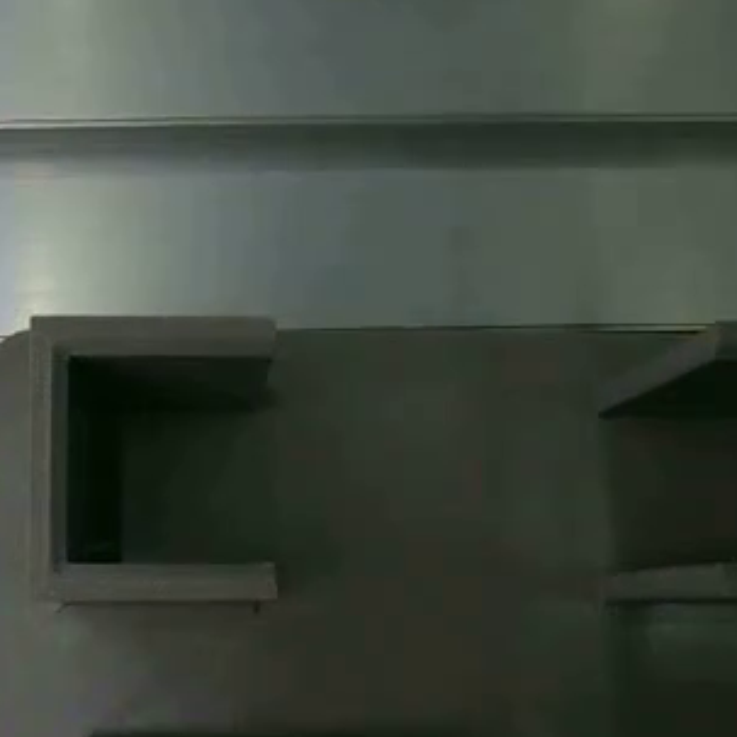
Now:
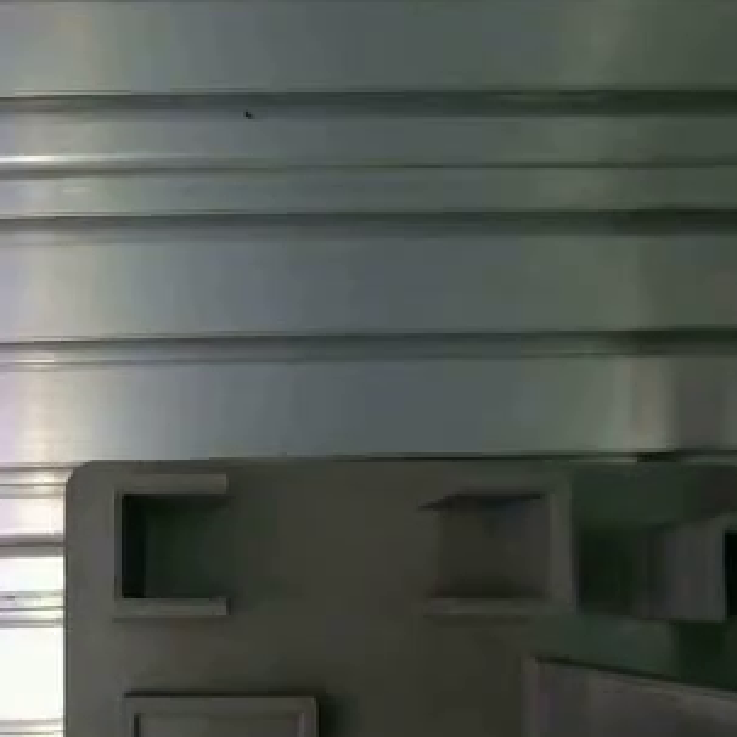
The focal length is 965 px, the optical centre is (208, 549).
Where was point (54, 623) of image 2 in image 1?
out of view
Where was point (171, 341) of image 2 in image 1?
[174, 135]
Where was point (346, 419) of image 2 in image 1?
[473, 268]
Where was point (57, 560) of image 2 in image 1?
out of view
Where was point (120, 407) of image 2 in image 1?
[86, 243]
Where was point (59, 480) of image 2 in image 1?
out of view
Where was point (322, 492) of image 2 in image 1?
[436, 388]
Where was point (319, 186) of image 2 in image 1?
out of view
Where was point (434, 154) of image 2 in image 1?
out of view
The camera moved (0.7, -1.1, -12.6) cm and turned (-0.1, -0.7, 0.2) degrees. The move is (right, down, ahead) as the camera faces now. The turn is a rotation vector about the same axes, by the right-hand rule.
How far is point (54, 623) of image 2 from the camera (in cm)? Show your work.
In image 1: out of view, so can't triangulate
Estimated depth ~ 29.8 cm
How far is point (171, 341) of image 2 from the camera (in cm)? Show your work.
In image 1: (174, 135)
Lens distortion: small
Corrected for the turn = (174, 135) rotated by (0.1, 0.7, -0.2) degrees = (184, 133)
Disparity in y = 133 - 341 = -208 px
Pixels from centre = 133 - 549 = -416 px
Depth = (focal length * move down - pixels from centre * move ahead) / disparity = (965 * (-1.1) - (-416) * (-12.6)) / (-208) = (-1061.5 - 5241.6) / (-208) = -6303.1 / (-208) = 30.3 cm
